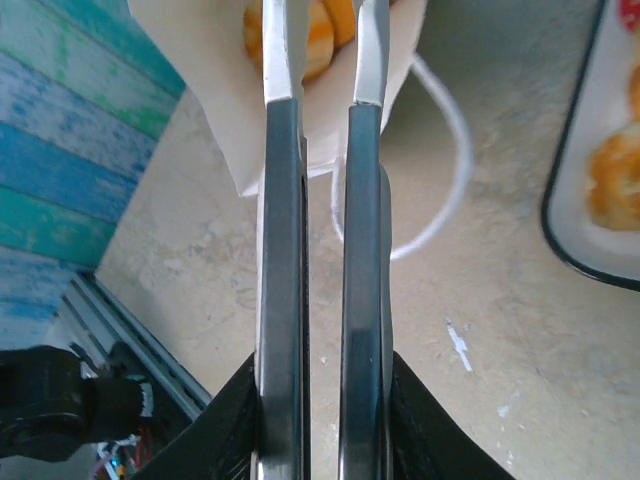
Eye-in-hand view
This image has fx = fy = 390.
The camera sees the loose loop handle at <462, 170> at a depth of 30.4 cm.
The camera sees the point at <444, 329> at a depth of 27.4 cm.
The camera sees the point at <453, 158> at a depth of 31.1 cm.
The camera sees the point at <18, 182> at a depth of 54.9 cm.
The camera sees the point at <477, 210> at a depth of 28.7 cm.
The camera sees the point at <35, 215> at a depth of 57.7 cm.
